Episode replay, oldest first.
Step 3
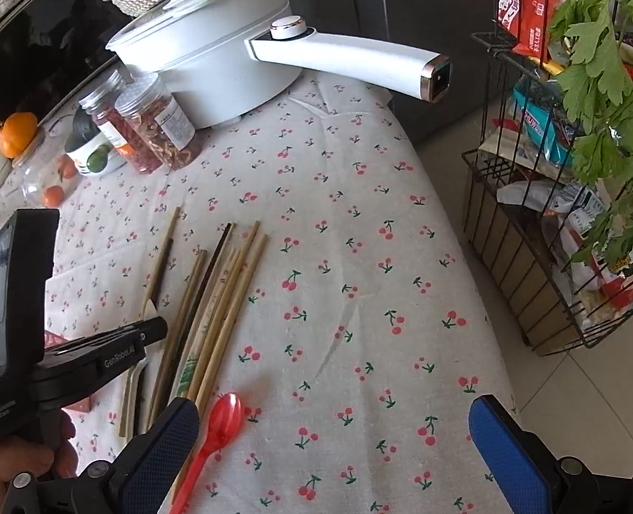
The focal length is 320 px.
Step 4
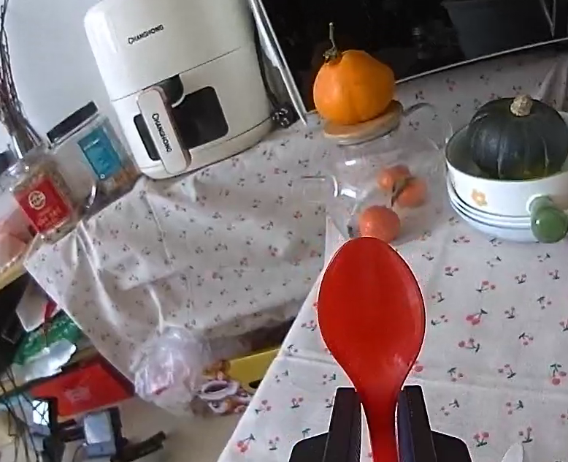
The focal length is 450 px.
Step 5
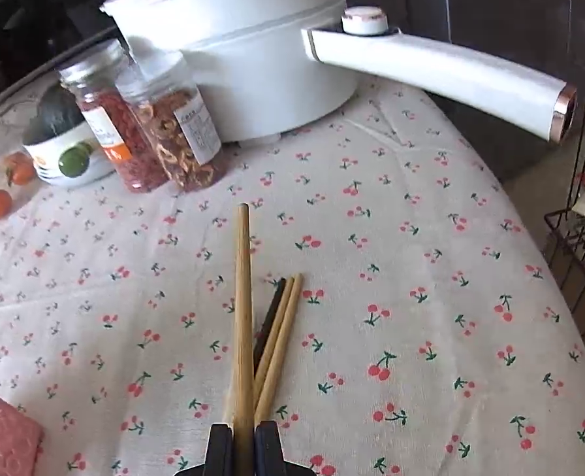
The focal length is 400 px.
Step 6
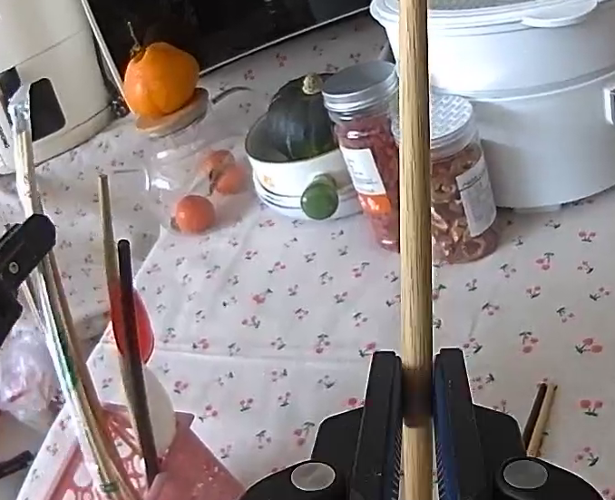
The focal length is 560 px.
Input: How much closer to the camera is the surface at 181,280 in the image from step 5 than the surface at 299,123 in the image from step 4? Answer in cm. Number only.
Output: 34.8
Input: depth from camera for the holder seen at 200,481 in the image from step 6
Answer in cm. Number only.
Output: 26.9
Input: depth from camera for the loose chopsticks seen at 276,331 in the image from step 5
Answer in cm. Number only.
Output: 23.4
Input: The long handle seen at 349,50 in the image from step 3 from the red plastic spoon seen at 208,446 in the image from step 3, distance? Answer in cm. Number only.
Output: 32.5
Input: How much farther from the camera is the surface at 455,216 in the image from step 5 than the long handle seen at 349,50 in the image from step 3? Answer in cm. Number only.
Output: 4.6
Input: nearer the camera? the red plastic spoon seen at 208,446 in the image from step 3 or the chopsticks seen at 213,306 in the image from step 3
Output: red plastic spoon
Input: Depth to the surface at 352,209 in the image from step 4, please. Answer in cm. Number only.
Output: 46.3
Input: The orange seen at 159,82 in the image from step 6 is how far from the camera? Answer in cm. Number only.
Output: 50.9
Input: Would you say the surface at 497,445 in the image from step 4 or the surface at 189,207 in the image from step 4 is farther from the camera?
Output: surface at 189,207 in the image from step 4
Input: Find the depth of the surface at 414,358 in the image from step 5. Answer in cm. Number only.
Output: 20.8
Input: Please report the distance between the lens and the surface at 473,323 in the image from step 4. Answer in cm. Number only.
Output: 32.5
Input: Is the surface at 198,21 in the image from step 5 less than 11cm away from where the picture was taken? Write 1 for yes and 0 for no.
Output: 0
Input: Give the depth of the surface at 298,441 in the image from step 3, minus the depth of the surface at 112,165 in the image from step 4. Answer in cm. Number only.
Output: -47.8
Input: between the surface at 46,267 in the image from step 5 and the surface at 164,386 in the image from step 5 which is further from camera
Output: surface at 46,267 in the image from step 5
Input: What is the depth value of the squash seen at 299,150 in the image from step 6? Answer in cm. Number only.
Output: 50.3
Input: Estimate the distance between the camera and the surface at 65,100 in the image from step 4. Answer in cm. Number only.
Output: 83.0
